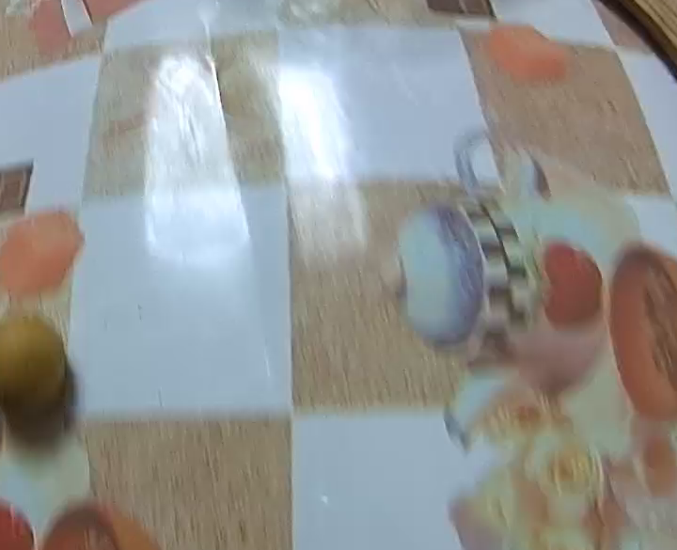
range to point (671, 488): 13.6 cm.
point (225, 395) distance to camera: 14.4 cm.
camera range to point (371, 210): 16.4 cm.
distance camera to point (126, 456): 13.8 cm.
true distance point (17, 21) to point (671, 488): 28.8 cm.
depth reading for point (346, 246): 16.0 cm.
